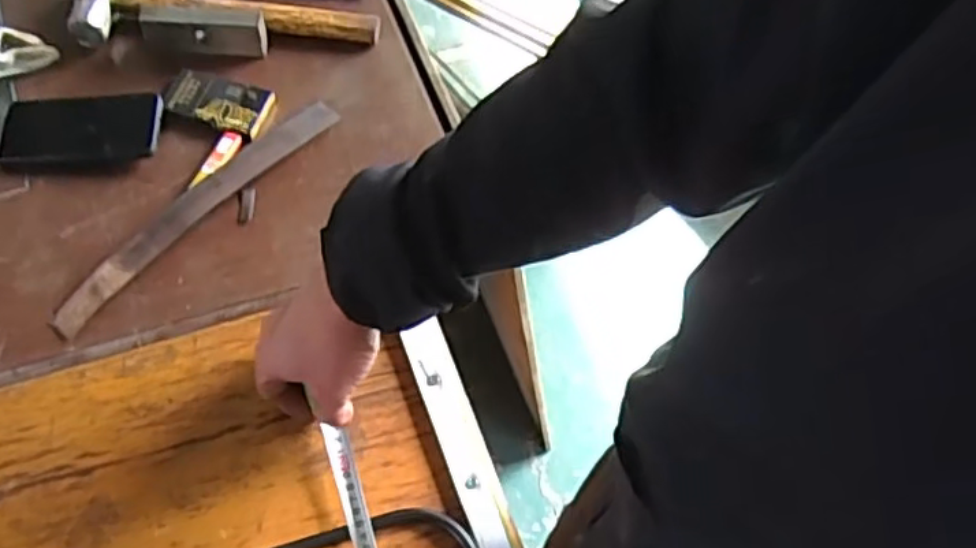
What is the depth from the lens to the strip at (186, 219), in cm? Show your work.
Opposite edges: (53, 327), (326, 104)
Physical span parallel to the image plane ~ 32.4 cm
Span in pixels = sqrt((326 - 53)**2 + (327 - 104)**2) = 353 px
Focal length ~ 790 px
Distance = focal length * physical span / span in pixels = 790 * 32.4 / 353 = 72.5 cm
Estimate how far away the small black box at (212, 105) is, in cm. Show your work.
Opposite edges: (163, 89), (270, 117)
Physical span parallel to the image plane ~ 11.1 cm
Span in pixels = sqrt((270 - 163)**2 + (117 - 89)**2) = 111 px
Distance = focal length * physical span / span in pixels = 790 * 11.1 / 111 = 79.0 cm
